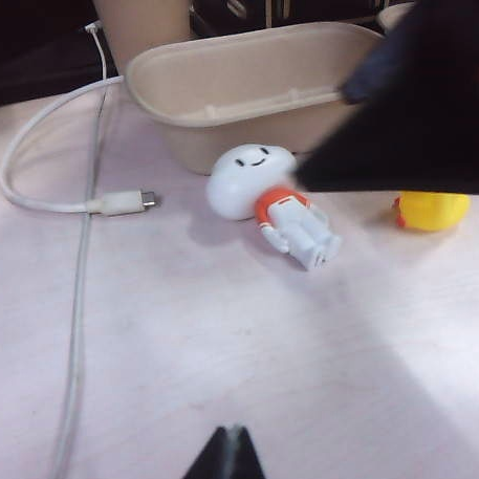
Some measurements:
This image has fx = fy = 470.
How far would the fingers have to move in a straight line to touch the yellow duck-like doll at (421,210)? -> 18.8 centimetres
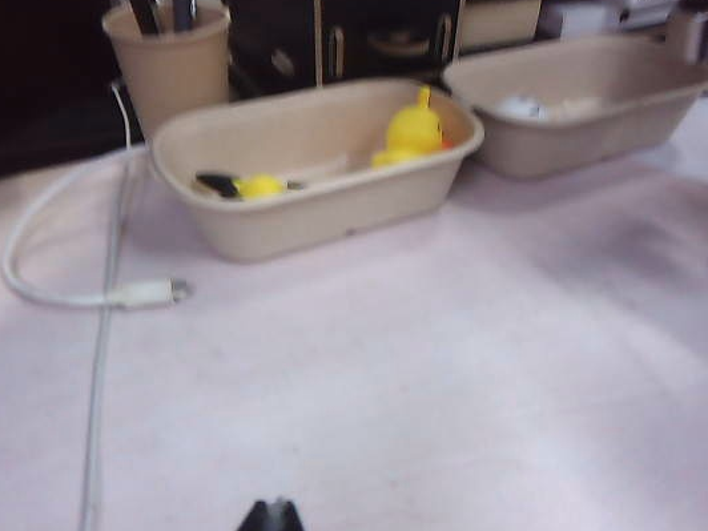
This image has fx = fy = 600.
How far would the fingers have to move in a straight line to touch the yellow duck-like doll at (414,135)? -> 29.6 centimetres
